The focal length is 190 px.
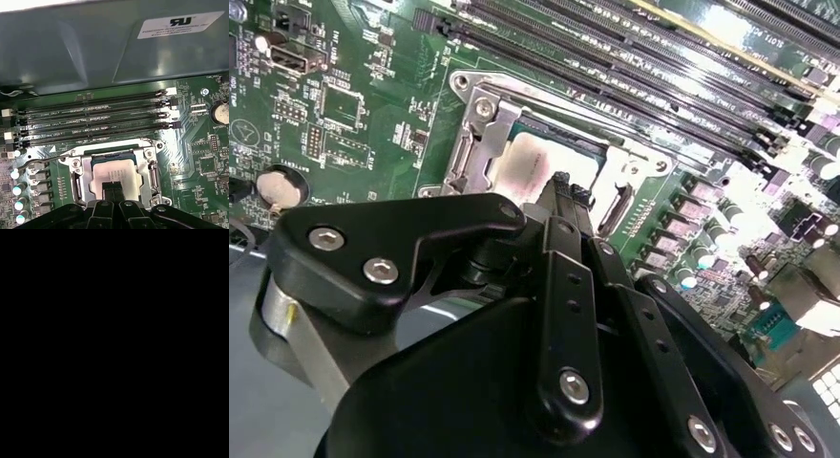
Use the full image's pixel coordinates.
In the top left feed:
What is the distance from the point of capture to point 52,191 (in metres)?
0.177

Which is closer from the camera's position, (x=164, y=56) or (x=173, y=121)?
(x=164, y=56)

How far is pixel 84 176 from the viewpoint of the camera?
17.4cm

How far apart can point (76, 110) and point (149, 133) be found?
74 mm

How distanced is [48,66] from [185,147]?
0.487ft

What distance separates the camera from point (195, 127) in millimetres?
192

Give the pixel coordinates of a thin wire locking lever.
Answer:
(46,160)

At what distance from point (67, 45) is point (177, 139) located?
5.73 inches

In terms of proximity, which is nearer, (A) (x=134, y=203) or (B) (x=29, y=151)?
(A) (x=134, y=203)

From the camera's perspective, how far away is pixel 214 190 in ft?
0.628

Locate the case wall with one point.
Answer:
(69,47)

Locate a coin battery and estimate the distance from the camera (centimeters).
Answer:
[223,113], 18.8 centimeters

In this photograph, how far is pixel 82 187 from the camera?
0.174m

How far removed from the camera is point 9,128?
0.522 ft

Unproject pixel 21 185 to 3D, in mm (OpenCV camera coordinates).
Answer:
(-87, 67, 171)

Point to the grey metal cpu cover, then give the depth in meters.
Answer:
(79, 180), 0.174 meters

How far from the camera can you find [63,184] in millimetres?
178

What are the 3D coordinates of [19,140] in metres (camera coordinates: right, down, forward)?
(-0.086, 0.023, 0.166)

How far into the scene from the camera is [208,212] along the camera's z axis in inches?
7.48

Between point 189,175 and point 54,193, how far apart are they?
0.133 meters

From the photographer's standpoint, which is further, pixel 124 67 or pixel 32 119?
pixel 32 119
